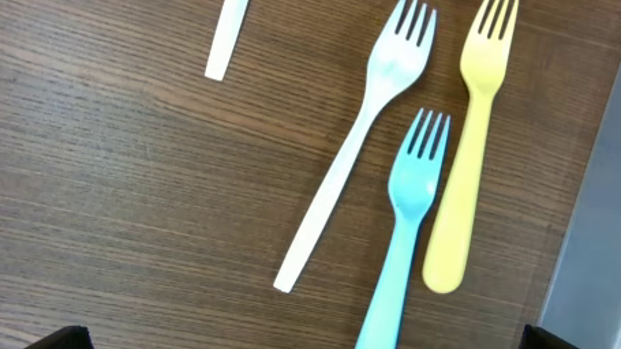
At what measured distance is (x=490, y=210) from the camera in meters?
0.238

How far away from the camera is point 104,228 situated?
0.212m

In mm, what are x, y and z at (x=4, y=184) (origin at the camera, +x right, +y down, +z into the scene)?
(-145, 5, 207)

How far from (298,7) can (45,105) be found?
0.438 feet

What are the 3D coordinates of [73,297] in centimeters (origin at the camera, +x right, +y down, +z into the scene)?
(-11.4, 5.9, 20.8)

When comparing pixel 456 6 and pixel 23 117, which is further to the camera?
pixel 456 6

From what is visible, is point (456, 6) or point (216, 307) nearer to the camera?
point (216, 307)

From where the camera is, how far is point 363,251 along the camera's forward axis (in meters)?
0.228

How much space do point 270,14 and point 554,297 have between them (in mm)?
215

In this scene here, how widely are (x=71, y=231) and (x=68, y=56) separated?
0.278ft

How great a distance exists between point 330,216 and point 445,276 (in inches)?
2.63

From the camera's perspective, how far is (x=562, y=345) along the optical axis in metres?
0.080

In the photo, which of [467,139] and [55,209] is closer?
[55,209]

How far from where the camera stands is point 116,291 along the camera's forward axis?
211mm

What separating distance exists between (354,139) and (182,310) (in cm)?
12.1

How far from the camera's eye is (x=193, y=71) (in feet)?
0.728

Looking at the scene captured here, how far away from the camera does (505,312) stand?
0.236 meters

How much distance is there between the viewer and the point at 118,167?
0.215 meters

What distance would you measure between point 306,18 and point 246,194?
0.314 ft

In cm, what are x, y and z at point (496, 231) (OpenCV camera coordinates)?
(10.0, 3.1, 23.8)

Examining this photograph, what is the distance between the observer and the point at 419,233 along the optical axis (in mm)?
231
